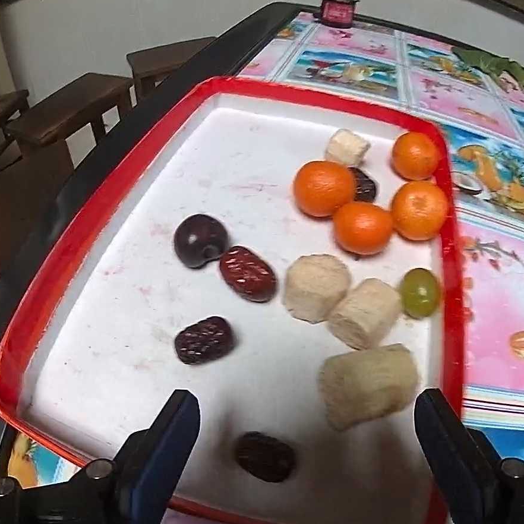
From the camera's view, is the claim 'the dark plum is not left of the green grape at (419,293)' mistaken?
yes
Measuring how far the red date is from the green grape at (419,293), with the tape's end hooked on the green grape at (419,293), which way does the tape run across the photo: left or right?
left
